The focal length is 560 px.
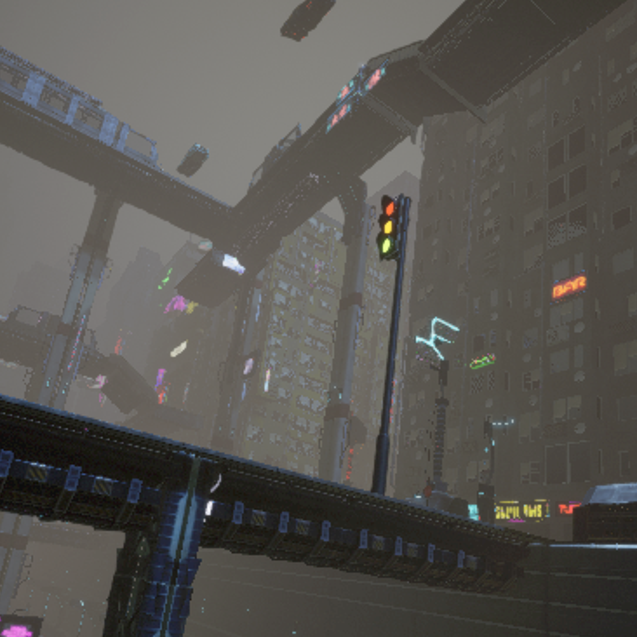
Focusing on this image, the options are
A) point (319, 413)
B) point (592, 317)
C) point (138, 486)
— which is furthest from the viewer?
point (319, 413)

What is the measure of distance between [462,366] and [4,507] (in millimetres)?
34751

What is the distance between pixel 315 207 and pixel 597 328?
2706 centimetres

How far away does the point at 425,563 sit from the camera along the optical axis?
1595 centimetres

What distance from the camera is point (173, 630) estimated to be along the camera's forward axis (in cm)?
1131

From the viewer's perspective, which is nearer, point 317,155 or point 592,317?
point 592,317

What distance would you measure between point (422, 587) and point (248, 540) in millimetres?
11924

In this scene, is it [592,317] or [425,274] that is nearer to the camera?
[592,317]

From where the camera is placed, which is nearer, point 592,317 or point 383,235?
point 383,235

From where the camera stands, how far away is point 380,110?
42.1 meters

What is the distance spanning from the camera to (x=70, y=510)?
37.7 ft

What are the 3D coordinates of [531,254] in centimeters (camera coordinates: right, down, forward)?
(1459, -403, 4001)

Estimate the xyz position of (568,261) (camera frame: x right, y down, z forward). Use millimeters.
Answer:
(15058, -3133, 35226)

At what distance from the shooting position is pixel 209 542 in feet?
43.4

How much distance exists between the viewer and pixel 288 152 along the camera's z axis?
4729 centimetres

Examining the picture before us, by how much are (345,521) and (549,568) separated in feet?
27.2

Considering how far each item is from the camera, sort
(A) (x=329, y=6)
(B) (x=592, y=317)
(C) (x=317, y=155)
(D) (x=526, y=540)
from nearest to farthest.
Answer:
1. (D) (x=526, y=540)
2. (B) (x=592, y=317)
3. (A) (x=329, y=6)
4. (C) (x=317, y=155)

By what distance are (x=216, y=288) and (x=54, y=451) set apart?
5601 centimetres

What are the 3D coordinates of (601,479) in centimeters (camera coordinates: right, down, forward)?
(1470, 845, 2836)

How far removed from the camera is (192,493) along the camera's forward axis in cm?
1265

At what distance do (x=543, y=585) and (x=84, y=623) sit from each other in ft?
195

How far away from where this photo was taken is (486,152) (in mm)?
45995

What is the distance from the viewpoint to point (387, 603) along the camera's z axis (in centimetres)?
2290
